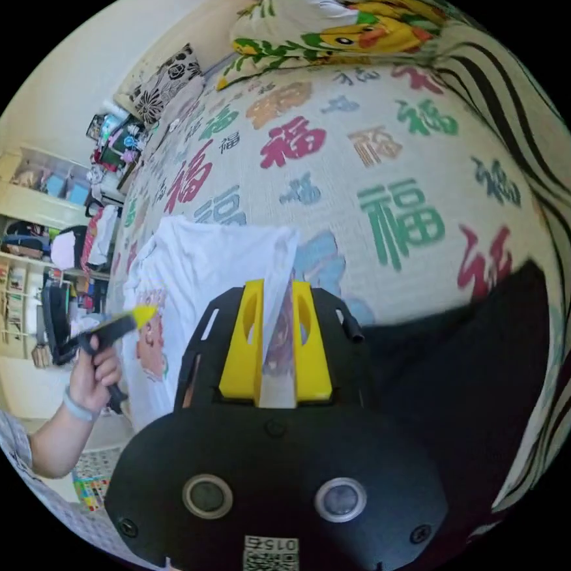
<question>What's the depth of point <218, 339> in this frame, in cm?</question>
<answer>Approximately 8 cm</answer>
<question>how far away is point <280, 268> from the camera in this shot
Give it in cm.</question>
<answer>Approximately 20 cm</answer>
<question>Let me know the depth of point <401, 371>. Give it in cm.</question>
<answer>Approximately 11 cm</answer>
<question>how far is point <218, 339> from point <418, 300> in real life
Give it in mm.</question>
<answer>Approximately 163 mm</answer>
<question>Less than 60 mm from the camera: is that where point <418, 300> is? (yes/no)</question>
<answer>No</answer>
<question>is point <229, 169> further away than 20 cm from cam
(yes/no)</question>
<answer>Yes</answer>
